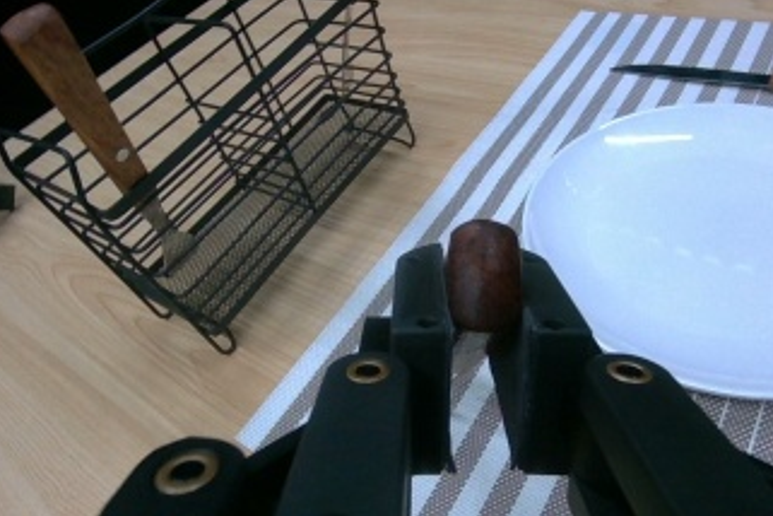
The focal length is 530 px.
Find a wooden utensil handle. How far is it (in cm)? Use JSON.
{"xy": [34, 32], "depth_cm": 15.2}
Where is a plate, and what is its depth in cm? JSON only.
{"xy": [726, 218], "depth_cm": 29.1}
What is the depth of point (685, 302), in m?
0.264
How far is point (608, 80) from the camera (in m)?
0.398
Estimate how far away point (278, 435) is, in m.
0.270
